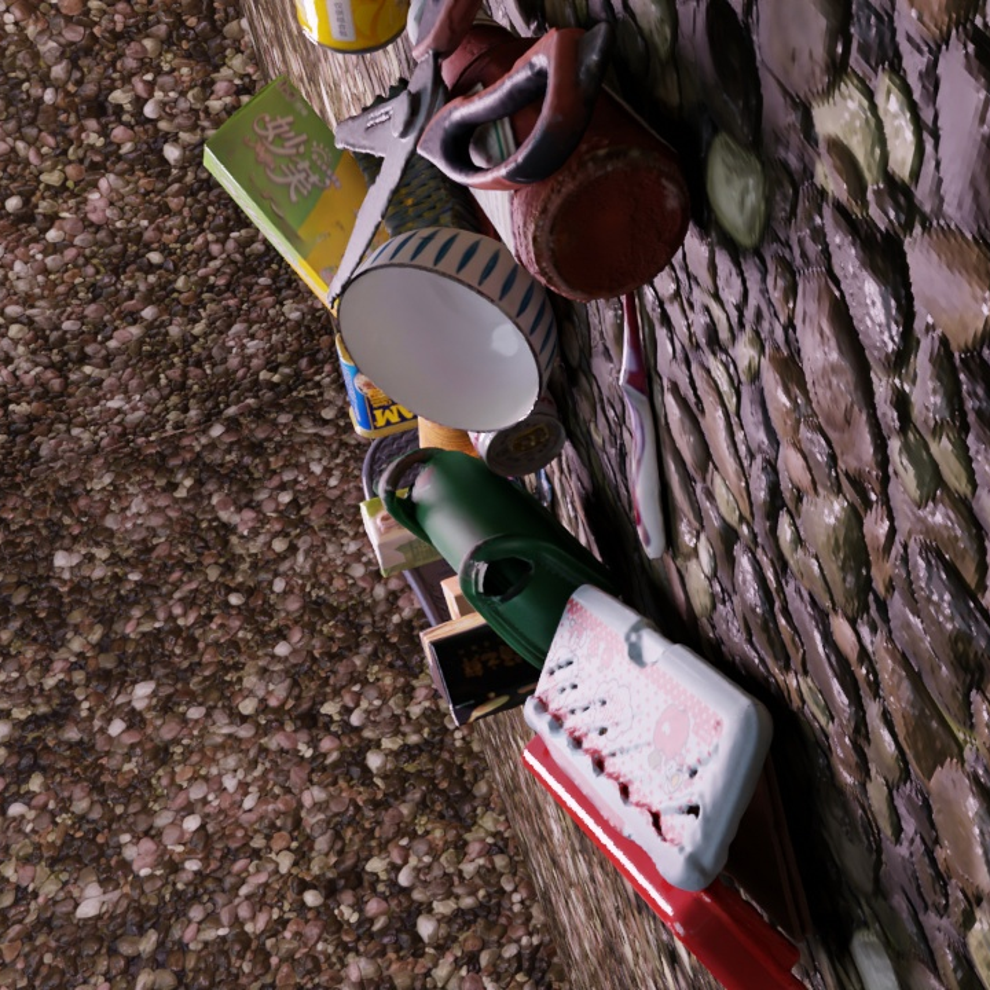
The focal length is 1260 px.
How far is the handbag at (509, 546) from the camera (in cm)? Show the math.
Edge pixels: (392, 461), (559, 621)
Actual size ≈ 13.2 cm
Size in pixels = √((559 − 392)² + (621 − 461)²) = 231 px
Distance from the camera = focal length × actual size ÷ size in pixels = 1260 × 13.2 ÷ 231 = 72.0 cm
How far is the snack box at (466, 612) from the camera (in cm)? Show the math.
Edge pixels: (440, 582), (527, 690)
Actual size ≈ 11.2 cm
Size in pixels = √((527 − 440)² + (690 − 582)²) = 139 px
Distance from the camera = focal length × actual size ÷ size in pixels = 1260 × 11.2 ÷ 139 = 101.5 cm
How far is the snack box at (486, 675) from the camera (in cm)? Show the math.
Edge pixels: (463, 617), (496, 713)
Actual size ≈ 6.5 cm
Size in pixels = √((496 − 463)² + (713 − 617)²) = 102 px
Distance from the camera = focal length × actual size ÷ size in pixels = 1260 × 6.5 ÷ 102 = 80.3 cm
